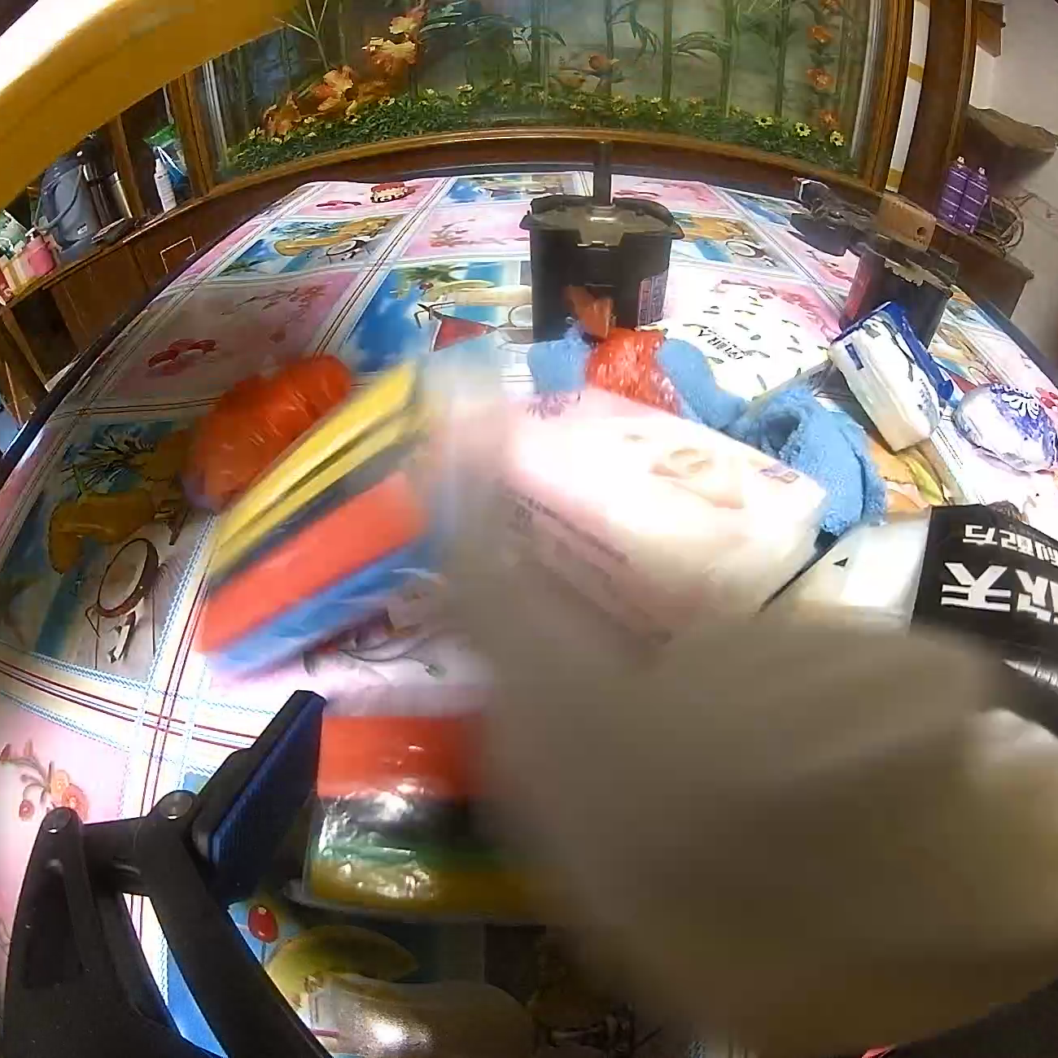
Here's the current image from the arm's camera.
how wide would u say the pink tissue pack is
Give it in centimeters. Answer: ~6.4 cm
What's the z-distance of the blue cloth at (815,439) from the camera? Give it in centimeters. Answer: ~11.7 cm
